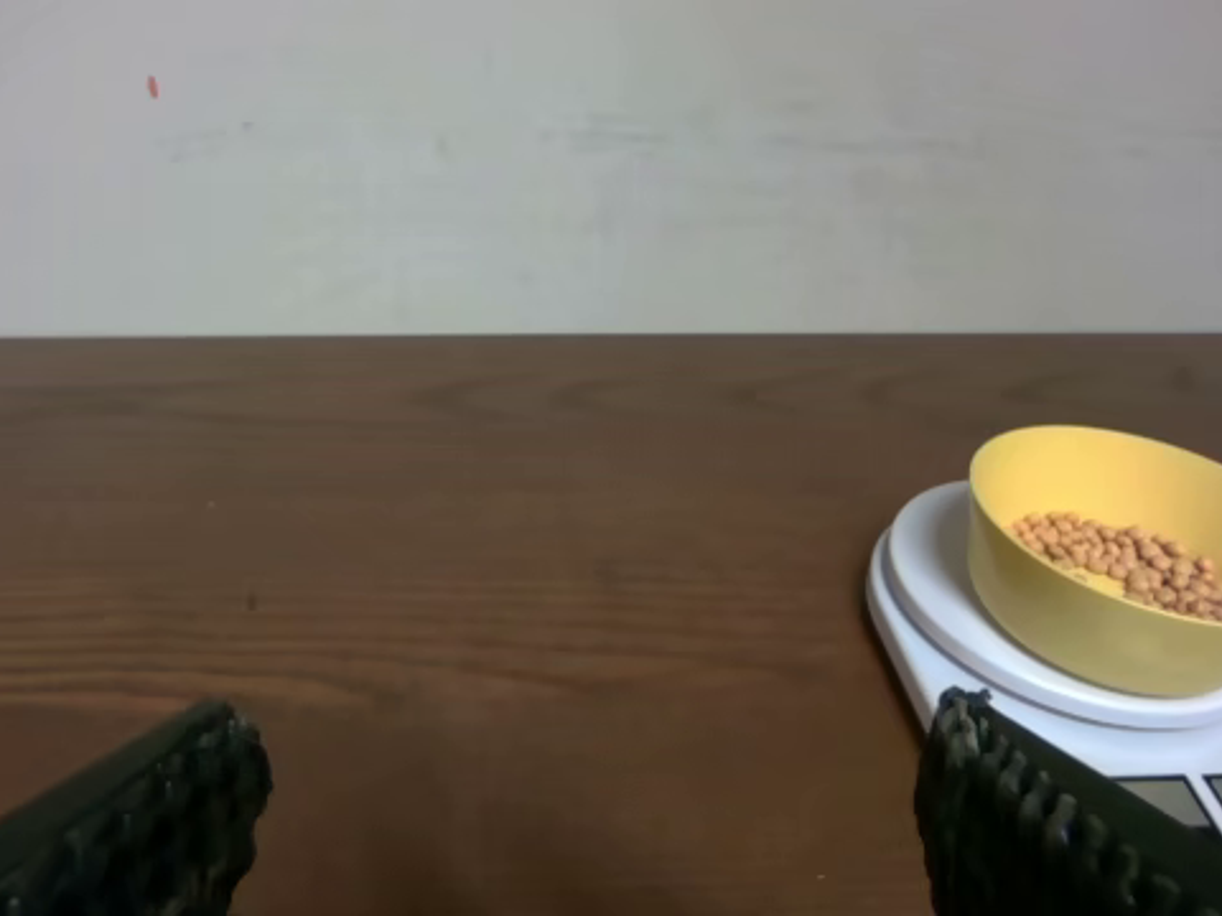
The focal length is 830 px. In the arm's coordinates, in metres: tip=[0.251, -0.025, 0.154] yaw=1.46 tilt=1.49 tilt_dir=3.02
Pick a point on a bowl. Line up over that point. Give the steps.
Bowl: at (1157, 553)
Where the gripper would land: below the image
Offset right in the image ~ 0.229 m
Offset up in the image ~ 0.197 m
Image right, in the arm's axes = (cos(yaw), sin(yaw)) = (cos(1.46), sin(1.46)) = (0.111, 0.994)
Image up, in the arm's axes = (-sin(yaw), cos(yaw)) = (-0.994, 0.111)
Move = offset right * image right + offset up * image up = 0.229 * (0.111, 0.994) + 0.197 * (-0.994, 0.111) = (-0.170, 0.249) m
Target = tip + move = (0.251, -0.025) + (-0.170, 0.249) = (0.081, 0.224) m
Length of the move = sqrt((-0.170)**2 + 0.249**2) = 0.301 m
Lined up before the move (within 0.02 m)? 0.301 >= 0.02, so no
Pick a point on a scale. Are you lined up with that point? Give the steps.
Scale: at (976, 647)
Where the gripper would land: below the image
Offset right in the image ~ 0.144 m
Offset up in the image ~ 0.158 m
Image right, in the arm's axes = (cos(yaw), sin(yaw)) = (cos(1.46), sin(1.46)) = (0.111, 0.994)
Image up, in the arm's axes = (-sin(yaw), cos(yaw)) = (-0.994, 0.111)
Move = offset right * image right + offset up * image up = 0.144 * (0.111, 0.994) + 0.158 * (-0.994, 0.111) = (-0.141, 0.161) m
Target = tip + move = (0.251, -0.025) + (-0.141, 0.161) = (0.110, 0.136) m
Length of the move = sqrt((-0.141)**2 + 0.161**2) = 0.214 m
Lined up (within 0.02 m)? 0.214 >= 0.02, so no
